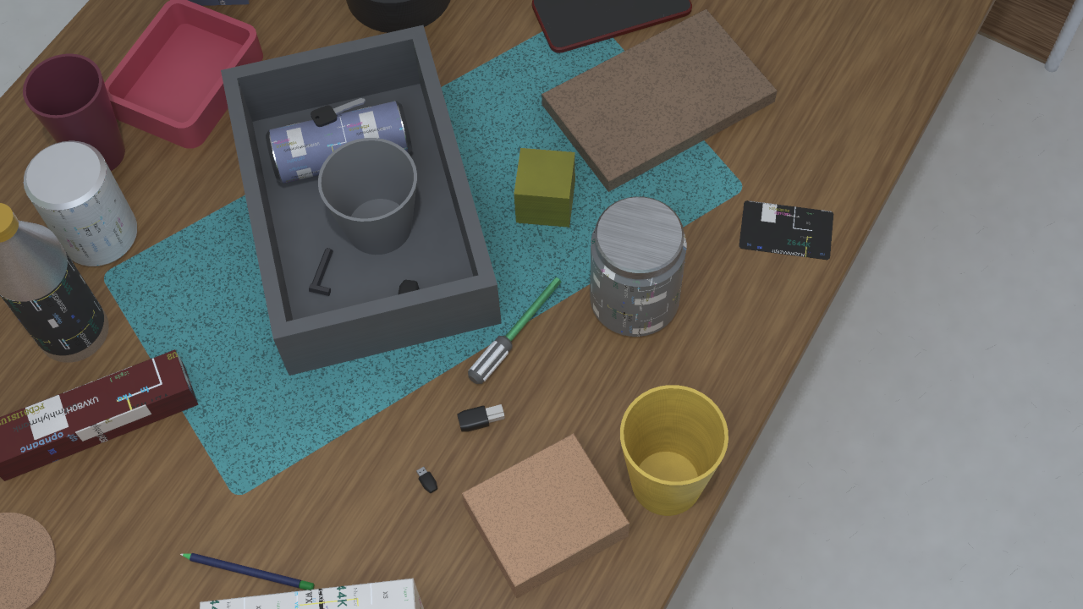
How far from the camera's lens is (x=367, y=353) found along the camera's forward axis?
4.224ft

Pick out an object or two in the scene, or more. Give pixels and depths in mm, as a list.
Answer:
- card [786,230]: 1343 mm
- can [80,202]: 1250 mm

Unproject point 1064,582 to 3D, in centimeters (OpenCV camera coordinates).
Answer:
(70.1, 37.2, 188.7)

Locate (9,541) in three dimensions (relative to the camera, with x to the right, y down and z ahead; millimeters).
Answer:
(-458, 204, 1213)

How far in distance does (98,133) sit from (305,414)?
340 millimetres

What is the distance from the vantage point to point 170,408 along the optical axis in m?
1.26

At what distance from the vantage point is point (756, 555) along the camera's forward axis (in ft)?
6.28

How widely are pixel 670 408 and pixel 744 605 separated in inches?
31.11

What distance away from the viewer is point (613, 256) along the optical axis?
47.05 inches

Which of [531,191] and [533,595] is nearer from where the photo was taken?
[533,595]

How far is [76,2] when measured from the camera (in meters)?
2.40

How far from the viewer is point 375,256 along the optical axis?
4.388ft

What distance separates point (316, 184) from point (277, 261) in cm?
11.3

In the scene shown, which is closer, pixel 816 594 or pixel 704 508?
pixel 704 508

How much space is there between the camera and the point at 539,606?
1180 mm

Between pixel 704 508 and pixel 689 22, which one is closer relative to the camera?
pixel 704 508

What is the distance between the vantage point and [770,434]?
6.550ft

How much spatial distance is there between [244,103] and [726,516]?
36.70 inches
